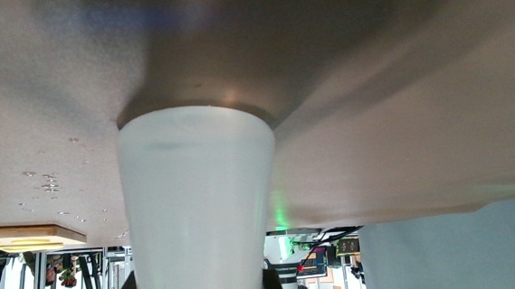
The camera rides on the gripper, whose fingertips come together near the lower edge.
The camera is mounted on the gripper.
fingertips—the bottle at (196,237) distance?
About 5.2 centimetres straight-line.

